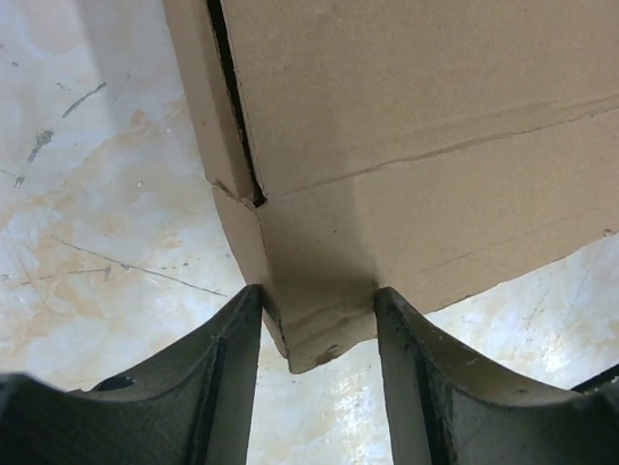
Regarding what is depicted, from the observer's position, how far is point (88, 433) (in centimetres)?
4.5

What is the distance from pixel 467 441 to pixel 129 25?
0.172 m

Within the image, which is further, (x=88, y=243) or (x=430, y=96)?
(x=88, y=243)

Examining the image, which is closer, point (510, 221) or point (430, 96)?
point (430, 96)

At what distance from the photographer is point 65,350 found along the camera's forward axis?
191 mm

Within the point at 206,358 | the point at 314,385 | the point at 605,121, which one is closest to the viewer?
the point at 206,358

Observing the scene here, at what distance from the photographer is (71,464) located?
43mm

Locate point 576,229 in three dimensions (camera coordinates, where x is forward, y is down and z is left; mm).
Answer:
(182, -1, -112)

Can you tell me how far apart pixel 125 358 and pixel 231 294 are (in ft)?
0.180

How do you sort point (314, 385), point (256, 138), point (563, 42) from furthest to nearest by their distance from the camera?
point (314, 385) > point (563, 42) > point (256, 138)

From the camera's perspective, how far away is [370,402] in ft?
0.892

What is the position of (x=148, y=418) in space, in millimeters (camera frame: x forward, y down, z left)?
(53, 22, 19)

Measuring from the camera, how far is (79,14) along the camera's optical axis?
15.8 cm

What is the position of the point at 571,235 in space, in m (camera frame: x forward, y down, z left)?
(0.183, 0.001, -0.110)

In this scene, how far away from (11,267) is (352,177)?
5.47 inches

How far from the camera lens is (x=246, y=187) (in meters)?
0.120

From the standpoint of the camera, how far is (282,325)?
0.136 m

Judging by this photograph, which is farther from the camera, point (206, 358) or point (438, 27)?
point (438, 27)

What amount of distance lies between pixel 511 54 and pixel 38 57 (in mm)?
159

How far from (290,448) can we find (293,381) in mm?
47

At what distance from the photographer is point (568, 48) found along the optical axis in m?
0.146

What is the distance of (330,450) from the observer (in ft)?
0.890

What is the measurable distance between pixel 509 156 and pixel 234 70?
0.098 m
